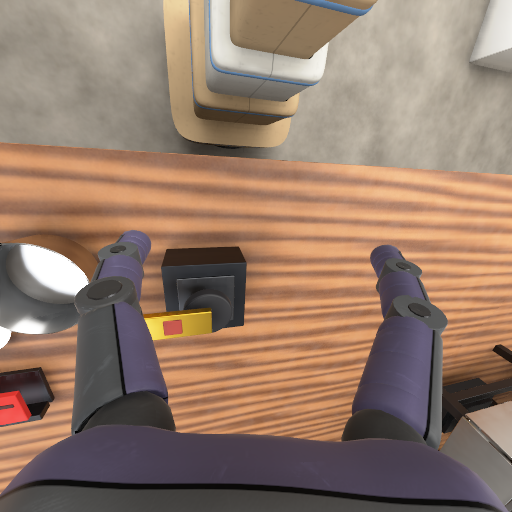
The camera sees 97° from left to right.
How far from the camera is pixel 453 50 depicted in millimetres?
1242

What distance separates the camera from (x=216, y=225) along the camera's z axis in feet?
1.620

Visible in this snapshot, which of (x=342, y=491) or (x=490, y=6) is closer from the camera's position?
(x=342, y=491)

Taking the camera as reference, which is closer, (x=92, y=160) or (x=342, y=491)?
(x=342, y=491)

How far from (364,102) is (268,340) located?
1354mm

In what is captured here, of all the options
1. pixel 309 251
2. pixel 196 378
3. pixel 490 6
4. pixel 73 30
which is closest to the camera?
pixel 309 251

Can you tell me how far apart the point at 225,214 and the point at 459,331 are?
106.6cm

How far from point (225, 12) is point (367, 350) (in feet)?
3.297

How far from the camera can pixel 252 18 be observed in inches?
14.28

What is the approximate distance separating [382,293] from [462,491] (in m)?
0.079

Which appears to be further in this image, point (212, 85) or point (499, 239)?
point (499, 239)

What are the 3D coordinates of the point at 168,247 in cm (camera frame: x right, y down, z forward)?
(-19.0, -1.8, 48.7)

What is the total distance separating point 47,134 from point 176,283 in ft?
3.567

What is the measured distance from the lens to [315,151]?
50.32 inches

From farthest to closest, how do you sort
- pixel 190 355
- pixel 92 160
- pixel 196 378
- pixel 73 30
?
pixel 73 30
pixel 196 378
pixel 190 355
pixel 92 160

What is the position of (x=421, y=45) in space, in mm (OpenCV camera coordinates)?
(876, -1115, 1191)

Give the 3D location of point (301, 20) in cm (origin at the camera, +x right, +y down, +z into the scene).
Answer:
(7.3, -37.6, 35.9)

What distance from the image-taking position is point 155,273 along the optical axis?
504mm

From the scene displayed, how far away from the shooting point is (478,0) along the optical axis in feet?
3.845

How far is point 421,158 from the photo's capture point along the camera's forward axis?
4.801 feet

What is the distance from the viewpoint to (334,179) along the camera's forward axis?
518mm

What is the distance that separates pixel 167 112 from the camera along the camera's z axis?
1041mm

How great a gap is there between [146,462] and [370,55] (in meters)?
1.652
